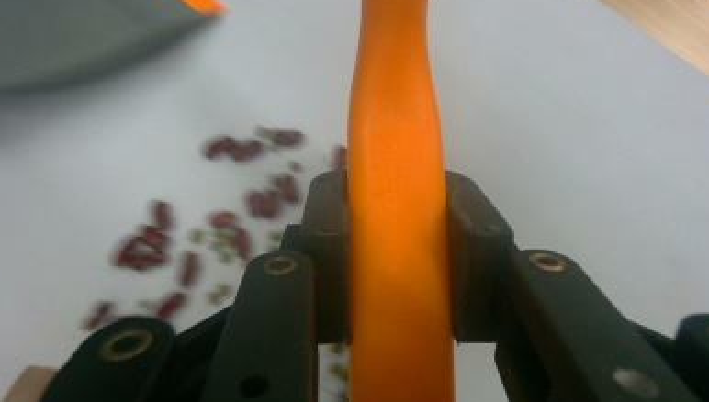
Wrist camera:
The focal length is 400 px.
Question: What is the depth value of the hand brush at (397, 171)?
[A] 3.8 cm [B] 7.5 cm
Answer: B

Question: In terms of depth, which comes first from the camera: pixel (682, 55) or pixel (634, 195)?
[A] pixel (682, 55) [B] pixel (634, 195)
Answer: B

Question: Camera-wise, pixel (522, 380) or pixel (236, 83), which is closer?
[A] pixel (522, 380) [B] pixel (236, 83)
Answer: A

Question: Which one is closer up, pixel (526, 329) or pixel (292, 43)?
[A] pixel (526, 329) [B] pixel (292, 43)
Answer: A

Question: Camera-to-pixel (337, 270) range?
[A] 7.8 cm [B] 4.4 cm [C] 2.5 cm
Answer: A

